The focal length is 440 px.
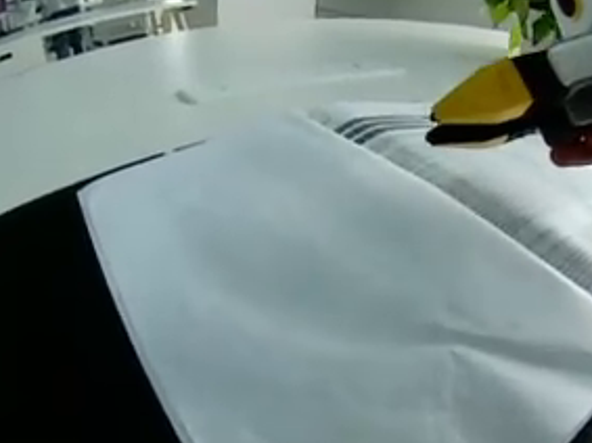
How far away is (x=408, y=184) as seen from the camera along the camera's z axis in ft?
0.853

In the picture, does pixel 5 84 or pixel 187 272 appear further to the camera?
pixel 5 84

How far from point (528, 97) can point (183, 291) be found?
18.5cm

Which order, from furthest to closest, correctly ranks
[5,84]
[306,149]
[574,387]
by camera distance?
[5,84] > [306,149] > [574,387]

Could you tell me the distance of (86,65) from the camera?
700 millimetres

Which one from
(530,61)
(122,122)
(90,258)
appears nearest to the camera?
(530,61)

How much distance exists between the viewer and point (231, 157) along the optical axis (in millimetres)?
302

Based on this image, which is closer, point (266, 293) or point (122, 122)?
point (266, 293)

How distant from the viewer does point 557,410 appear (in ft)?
0.422

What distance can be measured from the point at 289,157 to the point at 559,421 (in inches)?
8.88

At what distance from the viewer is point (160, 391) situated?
14.6 cm

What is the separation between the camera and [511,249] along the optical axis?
20.8 centimetres

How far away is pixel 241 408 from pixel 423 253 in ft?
0.376

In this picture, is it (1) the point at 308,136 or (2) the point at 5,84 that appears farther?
(2) the point at 5,84

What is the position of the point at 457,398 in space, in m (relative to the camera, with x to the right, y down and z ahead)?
(0.056, 0.061, 0.138)

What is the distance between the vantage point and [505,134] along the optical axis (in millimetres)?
216

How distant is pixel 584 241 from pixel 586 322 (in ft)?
0.241

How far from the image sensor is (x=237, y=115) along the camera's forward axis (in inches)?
15.41

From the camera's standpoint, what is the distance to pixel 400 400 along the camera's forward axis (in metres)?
0.139

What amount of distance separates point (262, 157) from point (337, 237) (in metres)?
0.104

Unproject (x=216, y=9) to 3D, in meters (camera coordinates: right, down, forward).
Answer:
(-0.517, -1.351, 2.523)

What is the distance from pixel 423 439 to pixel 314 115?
0.282m

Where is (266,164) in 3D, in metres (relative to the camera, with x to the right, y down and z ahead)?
(-0.019, -0.038, 0.290)
